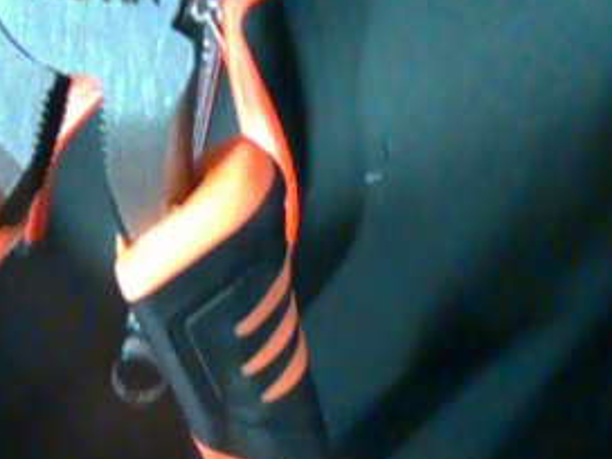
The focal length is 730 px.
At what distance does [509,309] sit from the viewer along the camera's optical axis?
0.189m

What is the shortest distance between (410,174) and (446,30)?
34 mm

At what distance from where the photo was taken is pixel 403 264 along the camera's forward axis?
0.183m

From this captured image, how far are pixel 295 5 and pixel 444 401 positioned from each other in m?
0.107

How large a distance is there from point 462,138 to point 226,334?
0.106 meters

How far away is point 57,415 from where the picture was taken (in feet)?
0.647

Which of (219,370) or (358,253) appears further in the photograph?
(358,253)

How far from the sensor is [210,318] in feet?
0.256

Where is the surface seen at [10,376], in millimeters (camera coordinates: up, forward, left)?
(-39, 190, 78)

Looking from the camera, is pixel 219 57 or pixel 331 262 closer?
pixel 219 57

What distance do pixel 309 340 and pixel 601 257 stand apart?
76mm

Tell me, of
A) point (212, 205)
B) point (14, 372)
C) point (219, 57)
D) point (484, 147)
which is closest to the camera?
point (212, 205)

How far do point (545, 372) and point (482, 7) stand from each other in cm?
8.8

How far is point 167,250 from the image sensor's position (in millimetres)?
77

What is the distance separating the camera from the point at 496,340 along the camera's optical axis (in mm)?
193

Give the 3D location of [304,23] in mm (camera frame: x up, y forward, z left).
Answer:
(44, 156, 0)

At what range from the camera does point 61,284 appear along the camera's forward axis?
18.3 centimetres

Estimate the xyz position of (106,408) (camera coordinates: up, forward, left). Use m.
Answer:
(-0.049, 0.199, 0.055)

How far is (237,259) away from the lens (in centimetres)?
7.8

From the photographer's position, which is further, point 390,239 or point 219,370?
point 390,239

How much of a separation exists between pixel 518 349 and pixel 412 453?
38mm

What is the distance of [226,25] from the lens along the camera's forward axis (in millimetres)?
144

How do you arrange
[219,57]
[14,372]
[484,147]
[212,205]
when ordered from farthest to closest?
1. [14,372]
2. [484,147]
3. [219,57]
4. [212,205]
